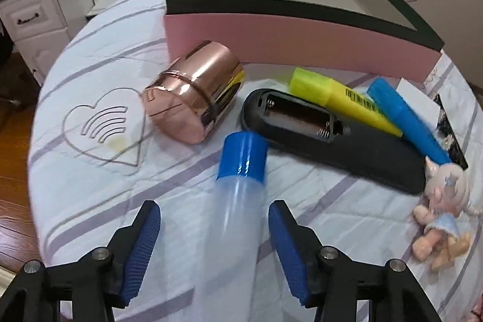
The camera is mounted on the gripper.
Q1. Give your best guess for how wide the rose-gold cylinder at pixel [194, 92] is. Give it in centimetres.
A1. 4.2 cm

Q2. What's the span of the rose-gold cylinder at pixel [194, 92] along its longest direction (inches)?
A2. 2.6 in

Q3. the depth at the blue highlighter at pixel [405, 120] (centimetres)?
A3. 14.0 cm

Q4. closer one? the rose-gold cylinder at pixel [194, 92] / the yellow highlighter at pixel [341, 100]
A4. The rose-gold cylinder

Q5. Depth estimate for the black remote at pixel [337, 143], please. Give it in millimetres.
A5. 138 mm

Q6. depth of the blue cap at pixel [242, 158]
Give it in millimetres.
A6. 117 mm

